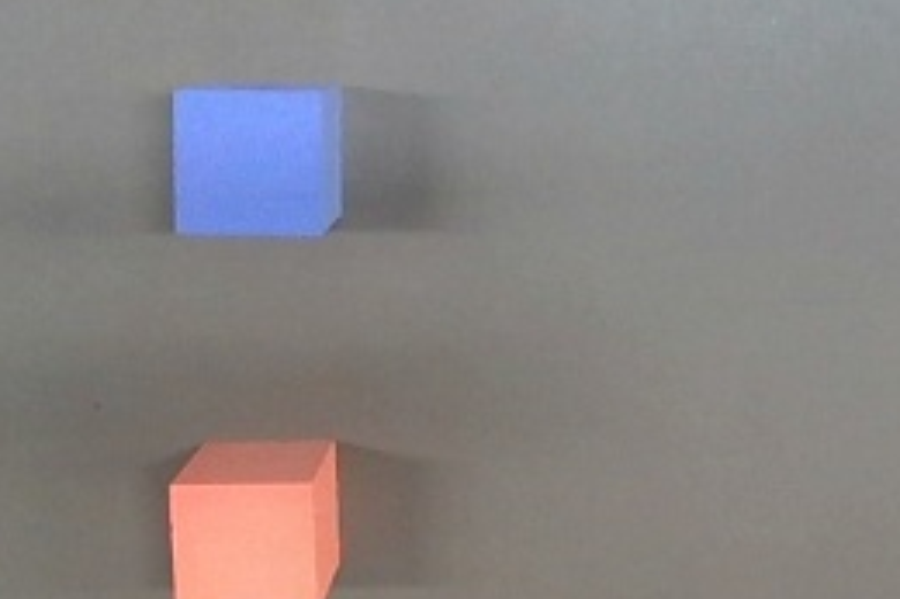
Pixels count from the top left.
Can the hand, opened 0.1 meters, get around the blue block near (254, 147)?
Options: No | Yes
Yes
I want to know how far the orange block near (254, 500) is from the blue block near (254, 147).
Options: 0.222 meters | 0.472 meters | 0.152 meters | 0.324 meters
0.152 meters
